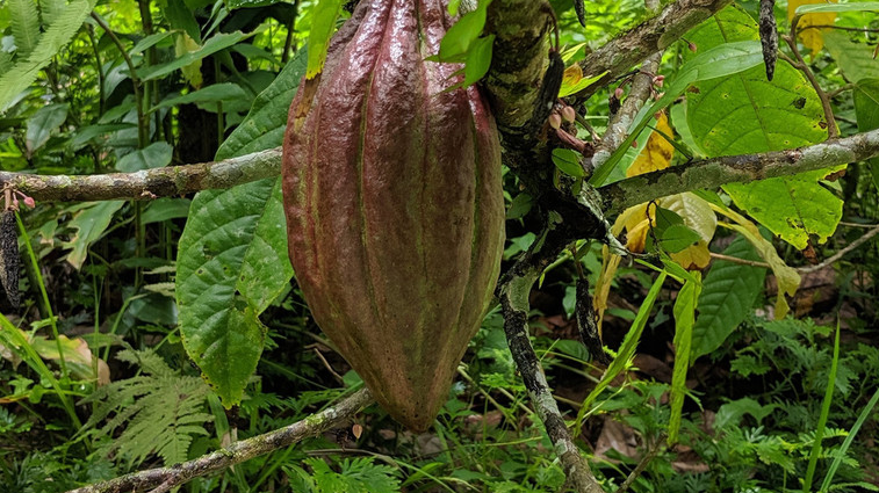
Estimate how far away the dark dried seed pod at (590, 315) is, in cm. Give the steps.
Edges: (579, 277), (606, 366)
Real span: about 7.7 cm
Span in the image = sqrt((606 - 579)^2 + (366 - 277)^2) = 93 px
Focal length: about 810 px
Depth = focal length * real span / span in the image = 810 * 7.7 / 93 = 67.1 cm
